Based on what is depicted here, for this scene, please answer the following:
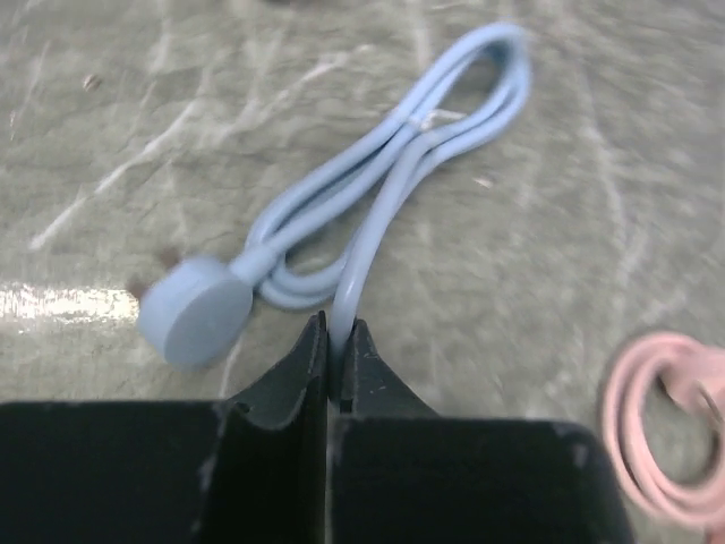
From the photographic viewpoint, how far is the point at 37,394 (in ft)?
0.49

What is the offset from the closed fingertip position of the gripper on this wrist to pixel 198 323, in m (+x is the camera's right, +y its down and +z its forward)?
(-0.050, -0.001, 0.003)

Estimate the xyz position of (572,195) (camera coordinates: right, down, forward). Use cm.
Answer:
(11.9, -4.5, 24.7)

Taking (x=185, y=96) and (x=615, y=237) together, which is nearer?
(x=185, y=96)

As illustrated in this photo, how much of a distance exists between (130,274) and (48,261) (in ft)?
0.09

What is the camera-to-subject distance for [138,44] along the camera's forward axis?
0.18 metres

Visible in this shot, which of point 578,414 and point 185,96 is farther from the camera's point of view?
point 578,414

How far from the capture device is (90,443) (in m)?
0.03

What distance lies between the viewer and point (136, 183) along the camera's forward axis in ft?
0.55

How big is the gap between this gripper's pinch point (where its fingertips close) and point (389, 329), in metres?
0.05

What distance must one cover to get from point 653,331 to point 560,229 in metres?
0.09

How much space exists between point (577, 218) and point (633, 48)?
0.14 metres

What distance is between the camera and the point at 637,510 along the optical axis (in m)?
0.23

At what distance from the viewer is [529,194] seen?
0.24m

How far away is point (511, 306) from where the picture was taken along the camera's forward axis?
22.2 centimetres

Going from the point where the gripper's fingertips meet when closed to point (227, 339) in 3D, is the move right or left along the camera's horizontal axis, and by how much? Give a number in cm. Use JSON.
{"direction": "left", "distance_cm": 4.5}

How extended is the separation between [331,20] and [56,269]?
0.16 m

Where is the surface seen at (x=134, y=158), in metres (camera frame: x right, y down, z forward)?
(-0.087, -0.045, 0.170)

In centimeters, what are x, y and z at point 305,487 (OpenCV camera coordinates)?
(-0.8, 3.0, 6.2)

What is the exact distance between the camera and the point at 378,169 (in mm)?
189

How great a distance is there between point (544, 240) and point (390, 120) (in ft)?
0.35

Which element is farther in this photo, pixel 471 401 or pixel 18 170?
pixel 471 401

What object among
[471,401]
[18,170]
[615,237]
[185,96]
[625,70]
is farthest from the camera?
[625,70]

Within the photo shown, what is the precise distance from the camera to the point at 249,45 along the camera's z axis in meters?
0.19

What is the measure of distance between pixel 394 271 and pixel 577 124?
0.15 metres

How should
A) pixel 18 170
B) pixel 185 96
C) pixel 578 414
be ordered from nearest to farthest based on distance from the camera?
pixel 18 170 < pixel 185 96 < pixel 578 414

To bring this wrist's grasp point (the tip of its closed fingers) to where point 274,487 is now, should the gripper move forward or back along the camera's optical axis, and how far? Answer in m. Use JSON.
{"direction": "back", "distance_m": 0.095}
